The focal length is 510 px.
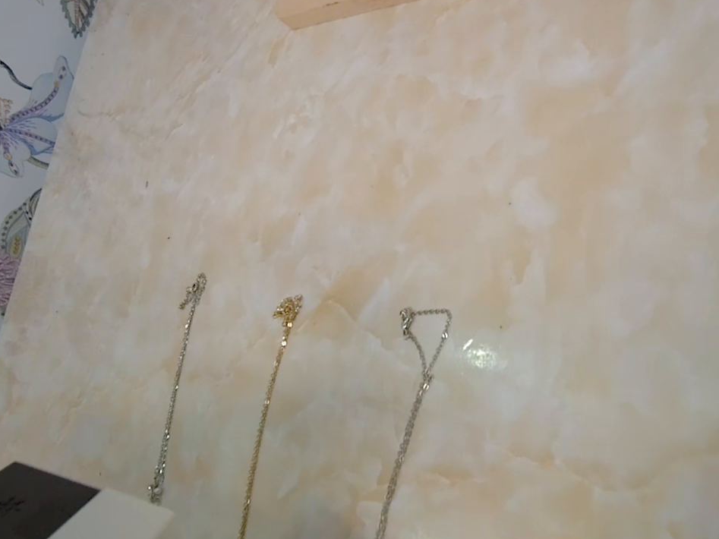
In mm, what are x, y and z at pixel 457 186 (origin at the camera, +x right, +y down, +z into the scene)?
(47, -36, 236)

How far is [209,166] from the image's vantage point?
420mm

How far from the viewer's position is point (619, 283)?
0.169 m

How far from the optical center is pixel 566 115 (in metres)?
0.204

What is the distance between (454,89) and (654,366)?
0.159m

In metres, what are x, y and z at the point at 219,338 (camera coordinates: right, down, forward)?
(-0.086, 0.043, 0.346)

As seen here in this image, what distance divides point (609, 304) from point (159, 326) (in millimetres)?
336

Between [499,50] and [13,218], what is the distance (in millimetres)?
725

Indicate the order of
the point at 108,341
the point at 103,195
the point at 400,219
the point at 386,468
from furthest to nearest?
1. the point at 103,195
2. the point at 108,341
3. the point at 400,219
4. the point at 386,468

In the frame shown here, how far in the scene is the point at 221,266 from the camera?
368 millimetres

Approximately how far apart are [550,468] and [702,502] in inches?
1.95

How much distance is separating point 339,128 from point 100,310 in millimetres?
300

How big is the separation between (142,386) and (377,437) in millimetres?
239

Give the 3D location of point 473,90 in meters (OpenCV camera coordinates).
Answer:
(0.057, -0.080, 0.245)

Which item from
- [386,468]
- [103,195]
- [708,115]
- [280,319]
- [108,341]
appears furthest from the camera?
[103,195]

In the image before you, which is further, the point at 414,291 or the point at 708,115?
the point at 414,291

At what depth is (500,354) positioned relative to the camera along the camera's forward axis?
0.196 m

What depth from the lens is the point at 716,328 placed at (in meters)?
0.143

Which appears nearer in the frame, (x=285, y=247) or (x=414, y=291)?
(x=414, y=291)

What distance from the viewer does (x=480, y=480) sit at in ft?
0.617

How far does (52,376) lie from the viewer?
53.3cm

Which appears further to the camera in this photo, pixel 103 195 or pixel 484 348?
pixel 103 195

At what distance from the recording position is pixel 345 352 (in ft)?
0.855
